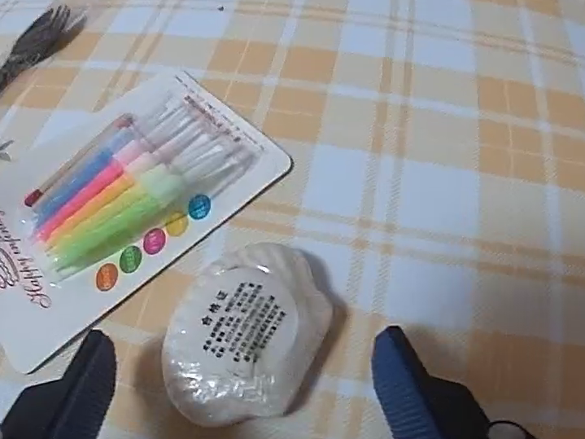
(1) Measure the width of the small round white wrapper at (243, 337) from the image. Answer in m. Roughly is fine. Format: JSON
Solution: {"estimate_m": 0.04}
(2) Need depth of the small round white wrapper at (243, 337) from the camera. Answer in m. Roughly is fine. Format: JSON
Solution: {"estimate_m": 0.12}
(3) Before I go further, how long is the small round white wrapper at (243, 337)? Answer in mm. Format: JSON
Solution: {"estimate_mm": 52}
